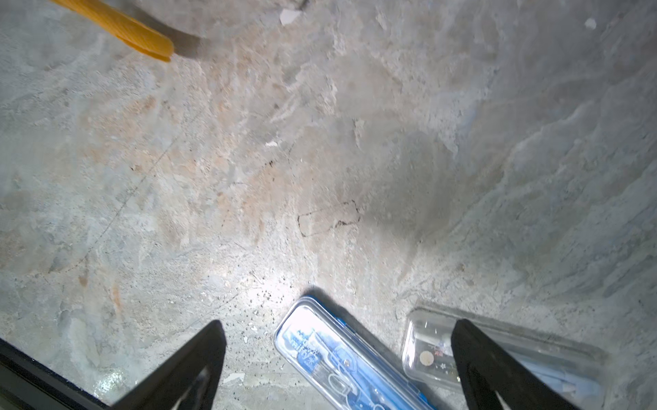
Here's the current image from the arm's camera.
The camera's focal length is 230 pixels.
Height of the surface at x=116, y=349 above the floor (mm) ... 0
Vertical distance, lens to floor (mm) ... 206
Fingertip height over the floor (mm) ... 110
